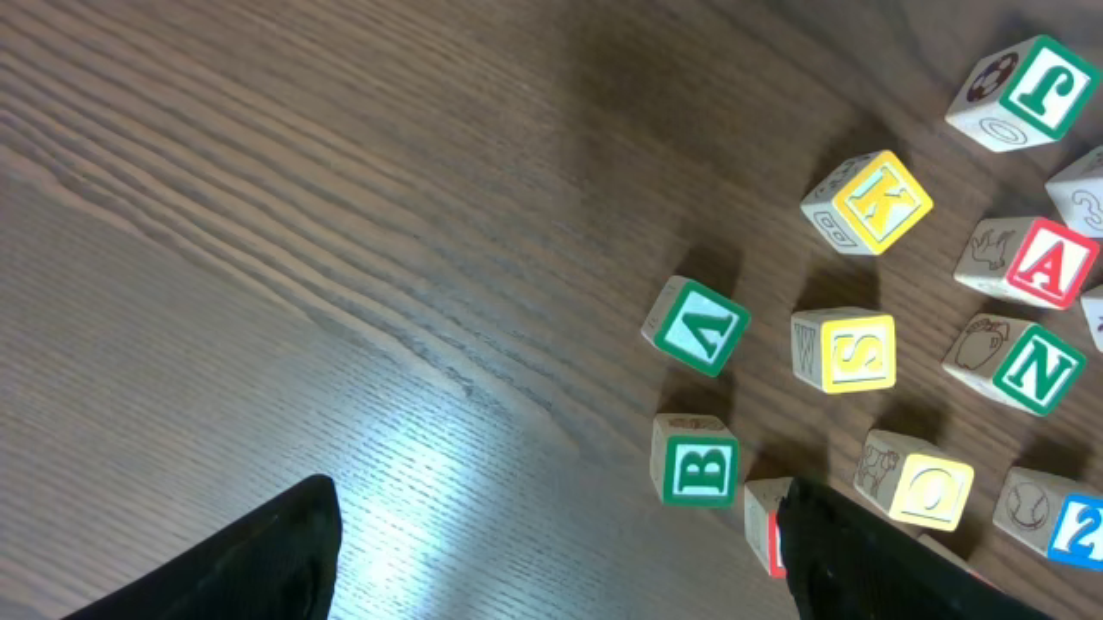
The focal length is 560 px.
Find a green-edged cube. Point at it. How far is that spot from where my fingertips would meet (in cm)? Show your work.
Where the fingertips would meet: pixel (550, 508), depth ≈ 9.5 cm
Green-edged cube: pixel (695, 326), depth ≈ 22.3 cm
Forward = object depth - fingertip depth = 22.3 - 9.5 = 12.8 cm
Right of the fingertips ≈ 5.6 cm
Down from the fingertips ≈ -2.7 cm
Distance = √(forward² + right² + down²) = √(12.8² + 5.6² + (-2.7)²) = 14.2 cm
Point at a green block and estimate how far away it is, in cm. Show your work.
Pixel: (1040, 371)
Opposite edges: (1019, 401), (1061, 340)
Size in pixels = √((1061 - 1019)² + (401 - 340)²) = 74 px
Physical size ≈ 2.9 cm
Distance from the camera = focal length × physical size / size in pixels = 560 × 2.9 / 74 = 21.9 cm
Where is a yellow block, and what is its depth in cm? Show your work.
Pixel: (936, 479)
Opposite edges: (898, 483), (966, 500)
Size in pixels = √((966 - 898)² + (500 - 483)²) = 70 px
Physical size ≈ 3.0 cm
Distance from the camera = focal length × physical size / size in pixels = 560 × 3.0 / 70 = 24.0 cm
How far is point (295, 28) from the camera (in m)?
0.238
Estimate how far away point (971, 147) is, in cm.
24.4
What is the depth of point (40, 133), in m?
0.243
